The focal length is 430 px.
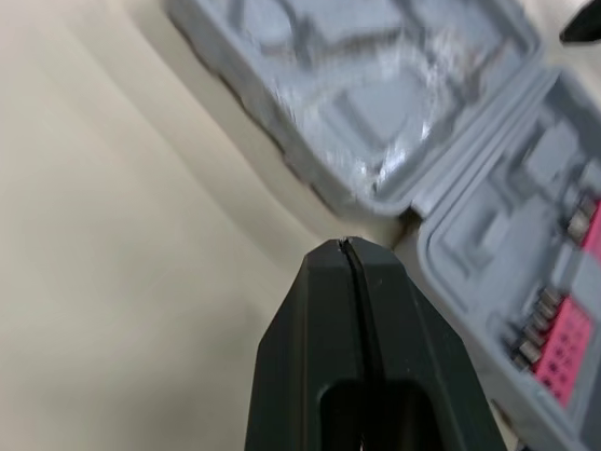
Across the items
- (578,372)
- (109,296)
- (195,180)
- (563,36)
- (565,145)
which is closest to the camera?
(109,296)

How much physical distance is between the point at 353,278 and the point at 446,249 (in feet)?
0.31

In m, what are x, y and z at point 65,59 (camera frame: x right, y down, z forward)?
(-0.072, -0.051, 0.131)

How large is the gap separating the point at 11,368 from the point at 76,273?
25mm

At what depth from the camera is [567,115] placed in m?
0.24

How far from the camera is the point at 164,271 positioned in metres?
0.12

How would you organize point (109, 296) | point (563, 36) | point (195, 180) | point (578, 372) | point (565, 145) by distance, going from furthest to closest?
point (563, 36) > point (565, 145) > point (578, 372) > point (195, 180) > point (109, 296)

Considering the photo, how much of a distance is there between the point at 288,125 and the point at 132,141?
0.159 feet

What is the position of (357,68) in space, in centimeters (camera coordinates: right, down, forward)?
(2.4, -6.6, 17.6)

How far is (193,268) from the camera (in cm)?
12.4

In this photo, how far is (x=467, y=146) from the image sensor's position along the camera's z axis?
0.18 metres

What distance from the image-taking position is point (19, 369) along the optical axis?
9.9cm

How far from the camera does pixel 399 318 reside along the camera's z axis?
2.55 inches

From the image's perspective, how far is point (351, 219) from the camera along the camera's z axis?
5.88 inches

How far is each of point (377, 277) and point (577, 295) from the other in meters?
0.14

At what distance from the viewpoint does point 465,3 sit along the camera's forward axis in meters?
0.24

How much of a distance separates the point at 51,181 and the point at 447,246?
131 millimetres

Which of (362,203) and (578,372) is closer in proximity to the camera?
(362,203)

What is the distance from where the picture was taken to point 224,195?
0.14 metres

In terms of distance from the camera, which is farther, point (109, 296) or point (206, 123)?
point (206, 123)

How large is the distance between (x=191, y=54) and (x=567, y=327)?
0.17 meters

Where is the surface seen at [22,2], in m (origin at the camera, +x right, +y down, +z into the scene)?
(-0.086, -0.069, 0.132)

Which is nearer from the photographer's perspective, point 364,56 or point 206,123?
point 206,123
